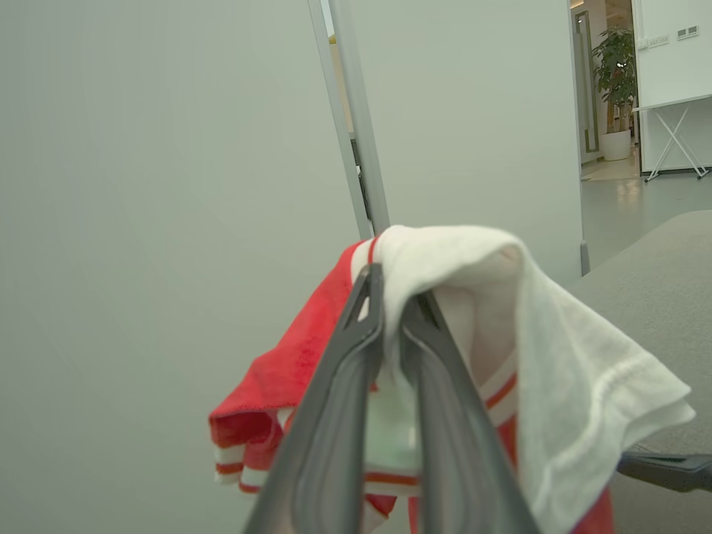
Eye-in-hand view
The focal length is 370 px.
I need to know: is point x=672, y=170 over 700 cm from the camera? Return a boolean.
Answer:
false
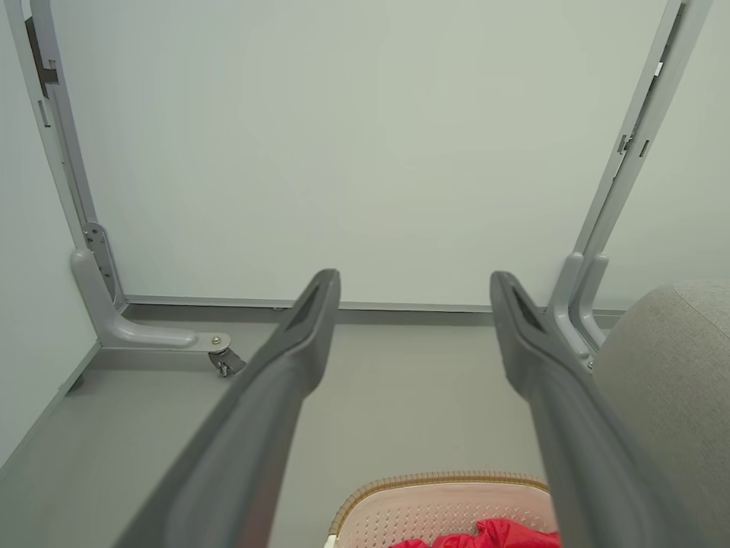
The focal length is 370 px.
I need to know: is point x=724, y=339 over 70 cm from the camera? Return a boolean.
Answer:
false
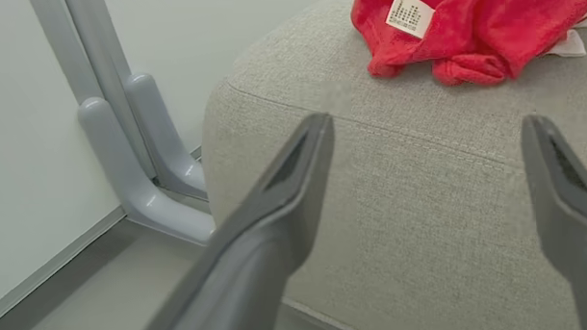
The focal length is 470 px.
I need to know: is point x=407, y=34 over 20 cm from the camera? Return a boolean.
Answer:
true
